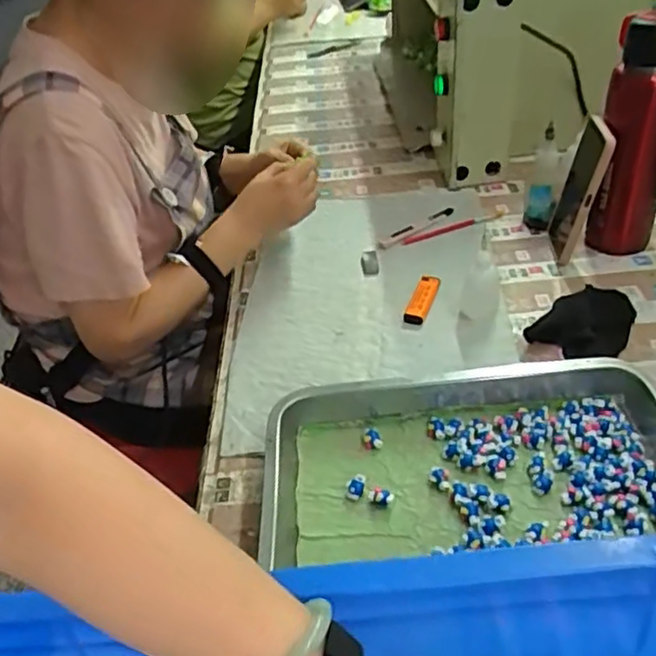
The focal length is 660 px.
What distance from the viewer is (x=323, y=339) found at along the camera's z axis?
2.510ft

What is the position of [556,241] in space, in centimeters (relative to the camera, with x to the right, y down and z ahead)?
(31.5, -11.8, 90.3)

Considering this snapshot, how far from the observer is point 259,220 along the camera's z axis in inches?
33.67

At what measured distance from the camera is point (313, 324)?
0.789m

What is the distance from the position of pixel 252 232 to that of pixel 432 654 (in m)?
0.599

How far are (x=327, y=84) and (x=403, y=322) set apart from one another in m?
0.899

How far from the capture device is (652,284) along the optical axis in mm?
788

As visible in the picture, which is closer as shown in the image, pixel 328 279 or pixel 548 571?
pixel 548 571

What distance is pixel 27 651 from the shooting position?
15.19 inches

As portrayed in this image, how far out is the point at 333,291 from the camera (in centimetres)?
83.3

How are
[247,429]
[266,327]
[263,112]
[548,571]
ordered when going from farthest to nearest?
[263,112], [266,327], [247,429], [548,571]

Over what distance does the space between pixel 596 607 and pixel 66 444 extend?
0.982 feet

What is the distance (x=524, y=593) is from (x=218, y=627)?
176 mm

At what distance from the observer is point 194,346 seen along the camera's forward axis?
0.926 m

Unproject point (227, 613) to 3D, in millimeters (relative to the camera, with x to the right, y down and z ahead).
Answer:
(-43, 121, 279)

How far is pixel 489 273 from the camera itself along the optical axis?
73.8cm

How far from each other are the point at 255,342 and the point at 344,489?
0.813 ft

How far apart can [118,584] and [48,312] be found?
614 mm

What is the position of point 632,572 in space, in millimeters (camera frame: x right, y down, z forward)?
(162, 130, 350)

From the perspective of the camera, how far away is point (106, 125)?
26.60 inches

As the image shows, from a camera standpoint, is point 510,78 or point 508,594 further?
point 510,78

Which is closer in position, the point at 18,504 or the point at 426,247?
the point at 18,504

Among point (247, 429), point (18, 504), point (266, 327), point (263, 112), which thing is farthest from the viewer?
point (263, 112)
